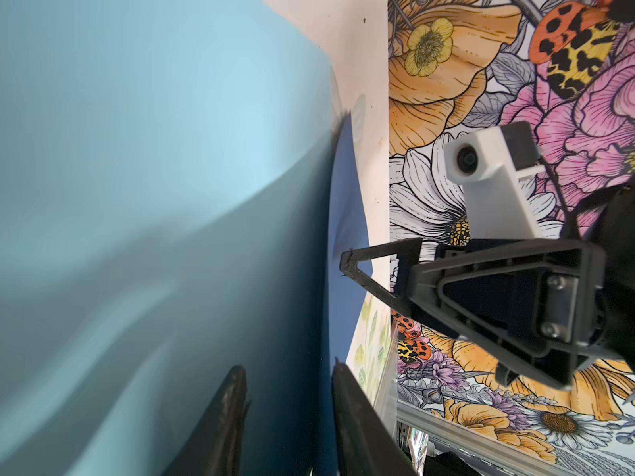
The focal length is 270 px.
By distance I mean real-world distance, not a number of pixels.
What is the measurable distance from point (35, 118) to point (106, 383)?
0.073 meters

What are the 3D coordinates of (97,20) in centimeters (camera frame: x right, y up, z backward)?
(-5.7, 5.3, -6.3)

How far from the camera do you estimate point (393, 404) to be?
2.312 ft

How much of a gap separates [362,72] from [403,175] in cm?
23.3

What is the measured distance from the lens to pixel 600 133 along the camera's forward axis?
0.348 m

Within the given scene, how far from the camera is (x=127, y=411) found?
0.285 feet

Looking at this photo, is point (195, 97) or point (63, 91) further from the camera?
point (195, 97)

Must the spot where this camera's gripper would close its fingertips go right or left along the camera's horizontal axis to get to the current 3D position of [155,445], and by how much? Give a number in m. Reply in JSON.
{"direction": "left", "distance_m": 0.053}

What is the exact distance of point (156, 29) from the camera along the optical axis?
75 mm

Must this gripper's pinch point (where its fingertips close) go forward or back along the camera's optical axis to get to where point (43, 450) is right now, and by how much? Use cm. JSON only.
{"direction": "back", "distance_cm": 2.9}

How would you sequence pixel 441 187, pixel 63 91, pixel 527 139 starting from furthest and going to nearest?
pixel 441 187 → pixel 527 139 → pixel 63 91

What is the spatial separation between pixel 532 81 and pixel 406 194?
7.90 inches

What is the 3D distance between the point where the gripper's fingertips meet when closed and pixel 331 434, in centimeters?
4.3

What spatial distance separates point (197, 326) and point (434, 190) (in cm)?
43.5

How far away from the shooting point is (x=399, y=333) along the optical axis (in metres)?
0.653

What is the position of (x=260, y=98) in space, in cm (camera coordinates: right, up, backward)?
(-2.7, 6.1, -12.1)

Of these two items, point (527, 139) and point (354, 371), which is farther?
point (354, 371)

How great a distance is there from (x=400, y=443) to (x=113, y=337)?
1.044m

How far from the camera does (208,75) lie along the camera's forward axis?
0.306 feet

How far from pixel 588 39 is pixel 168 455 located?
1.629 ft

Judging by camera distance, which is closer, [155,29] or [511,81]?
[155,29]

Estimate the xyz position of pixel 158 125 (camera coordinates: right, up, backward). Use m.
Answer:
(-0.051, 0.034, -0.080)

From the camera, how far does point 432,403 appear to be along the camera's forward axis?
0.722m

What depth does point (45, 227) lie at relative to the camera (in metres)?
0.061

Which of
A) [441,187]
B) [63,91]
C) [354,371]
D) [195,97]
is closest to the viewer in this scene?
[63,91]

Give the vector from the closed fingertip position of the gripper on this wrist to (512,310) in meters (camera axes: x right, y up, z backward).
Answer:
(0.112, 0.012, -0.057)

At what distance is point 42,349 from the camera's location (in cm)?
6.4
